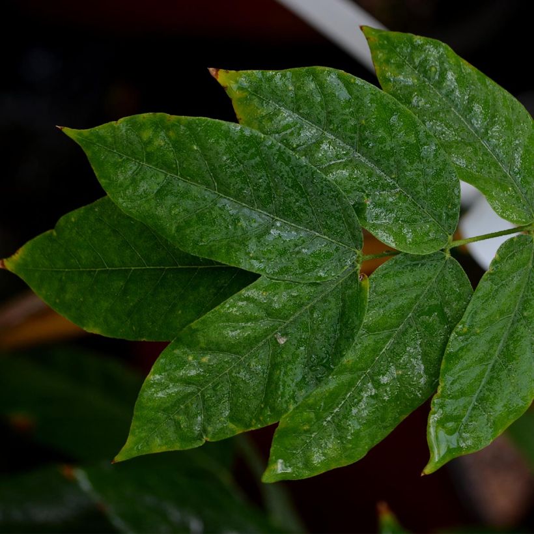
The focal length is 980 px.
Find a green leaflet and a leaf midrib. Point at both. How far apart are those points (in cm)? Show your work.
Green leaflet: pixel (225, 194), depth ≈ 19.3 cm
Leaf midrib: pixel (221, 195), depth ≈ 19.3 cm
Difference across the image ≈ 0.1 cm
Depth difference = 19.3 - 19.3 = 0.0 cm
Total distance = √(difference across the image² + depth difference²) = √(0.1² + 0.0²) = 0.1 cm
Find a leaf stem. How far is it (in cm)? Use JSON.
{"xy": [379, 255], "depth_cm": 20.4}
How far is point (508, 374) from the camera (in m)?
0.203
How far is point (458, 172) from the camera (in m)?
0.206
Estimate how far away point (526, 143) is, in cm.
21.0
